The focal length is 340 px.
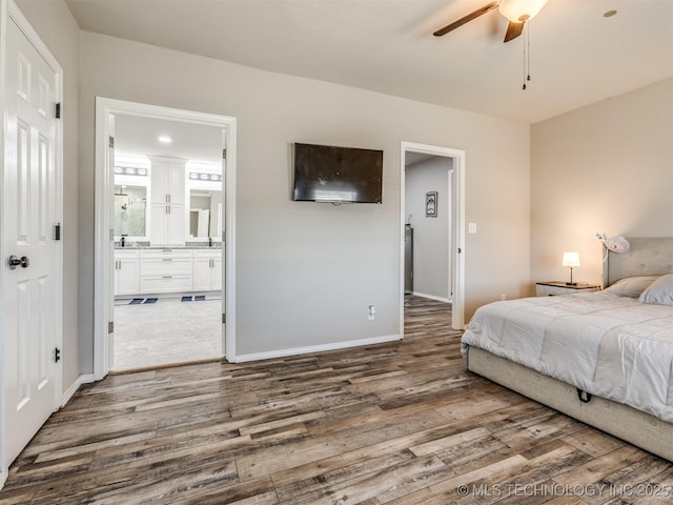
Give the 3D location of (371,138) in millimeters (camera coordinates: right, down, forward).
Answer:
(368, -1191, 3518)

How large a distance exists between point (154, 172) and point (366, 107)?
462cm

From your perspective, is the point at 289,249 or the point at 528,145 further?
the point at 528,145

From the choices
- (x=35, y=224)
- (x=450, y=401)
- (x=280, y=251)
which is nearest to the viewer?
(x=35, y=224)

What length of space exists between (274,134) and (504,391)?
2.84 m

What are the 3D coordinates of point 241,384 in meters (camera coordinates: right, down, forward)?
(-0.72, 1.00, 2.55)

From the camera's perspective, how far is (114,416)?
6.86 feet

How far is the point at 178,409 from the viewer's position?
218cm

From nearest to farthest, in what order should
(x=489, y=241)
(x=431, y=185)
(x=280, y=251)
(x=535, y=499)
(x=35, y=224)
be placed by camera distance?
(x=535, y=499) → (x=35, y=224) → (x=280, y=251) → (x=489, y=241) → (x=431, y=185)

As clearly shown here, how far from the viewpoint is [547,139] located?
169 inches

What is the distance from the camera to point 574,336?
2023 mm

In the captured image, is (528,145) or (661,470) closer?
(661,470)

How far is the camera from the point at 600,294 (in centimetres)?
310

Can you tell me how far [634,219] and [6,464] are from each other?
513 centimetres

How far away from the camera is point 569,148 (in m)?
4.05

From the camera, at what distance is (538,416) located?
2105 mm

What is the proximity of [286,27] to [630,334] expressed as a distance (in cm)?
293

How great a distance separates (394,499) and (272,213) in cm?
235

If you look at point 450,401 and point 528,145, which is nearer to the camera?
point 450,401

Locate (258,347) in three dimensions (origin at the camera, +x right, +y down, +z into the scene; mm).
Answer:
(-716, 870, 3082)

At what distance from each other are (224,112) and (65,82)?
1082 millimetres

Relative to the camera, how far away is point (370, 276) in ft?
11.7

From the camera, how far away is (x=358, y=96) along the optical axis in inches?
136
